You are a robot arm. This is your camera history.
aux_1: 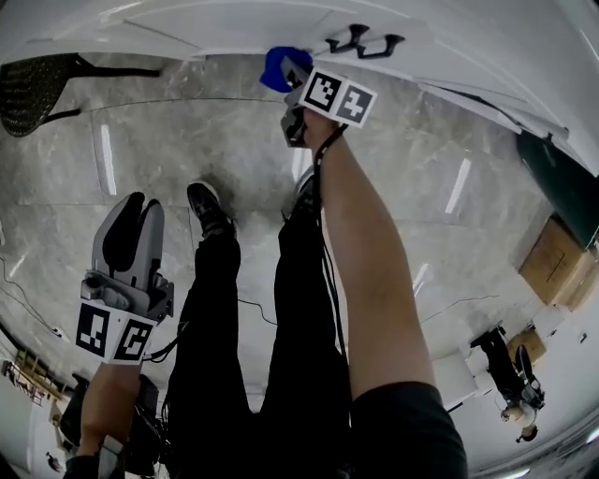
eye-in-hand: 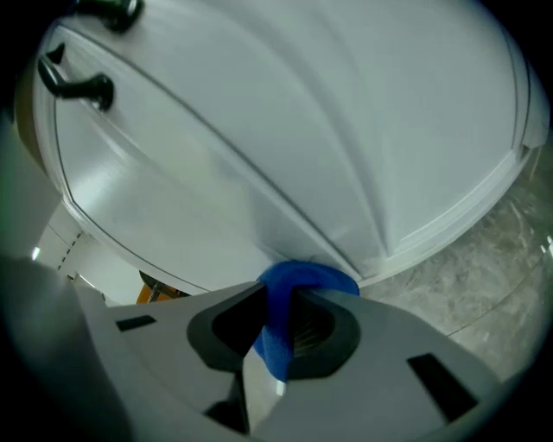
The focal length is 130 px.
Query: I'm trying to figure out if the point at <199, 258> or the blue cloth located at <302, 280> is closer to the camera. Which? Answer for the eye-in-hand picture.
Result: blue cloth located at <302, 280>
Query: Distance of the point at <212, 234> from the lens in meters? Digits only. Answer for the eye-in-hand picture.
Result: 0.099
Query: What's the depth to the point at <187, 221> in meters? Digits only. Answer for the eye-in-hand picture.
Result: 0.090
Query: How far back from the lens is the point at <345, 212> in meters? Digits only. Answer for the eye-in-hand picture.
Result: 0.077
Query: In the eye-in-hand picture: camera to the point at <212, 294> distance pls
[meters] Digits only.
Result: 0.072
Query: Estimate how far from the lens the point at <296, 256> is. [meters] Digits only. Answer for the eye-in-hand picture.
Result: 0.115
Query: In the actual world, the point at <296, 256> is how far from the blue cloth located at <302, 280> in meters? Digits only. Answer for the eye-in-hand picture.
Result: 0.024
